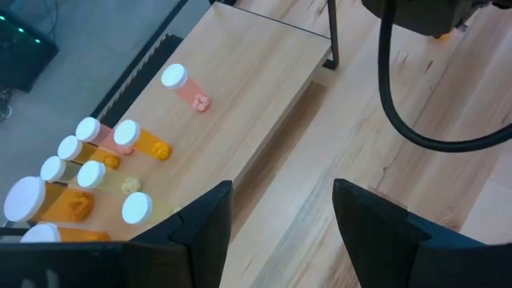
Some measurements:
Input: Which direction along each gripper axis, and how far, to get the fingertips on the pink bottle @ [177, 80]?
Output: Left 9.2cm, up 2.9cm, forward 16.8cm
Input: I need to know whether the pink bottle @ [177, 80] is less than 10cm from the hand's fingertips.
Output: No
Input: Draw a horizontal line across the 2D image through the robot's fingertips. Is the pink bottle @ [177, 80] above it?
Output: Yes
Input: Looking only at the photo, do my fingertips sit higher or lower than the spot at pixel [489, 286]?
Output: Higher
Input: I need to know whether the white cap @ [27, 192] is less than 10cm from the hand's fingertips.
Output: No
